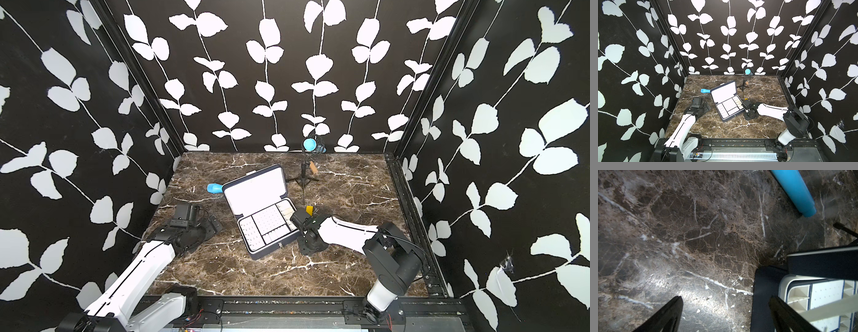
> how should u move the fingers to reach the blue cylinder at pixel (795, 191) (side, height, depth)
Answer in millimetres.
right: 151 mm / up: 103 mm / forward: 166 mm
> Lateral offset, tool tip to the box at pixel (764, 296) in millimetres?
right: 74 mm
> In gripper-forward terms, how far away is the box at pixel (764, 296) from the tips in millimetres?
about 56 mm
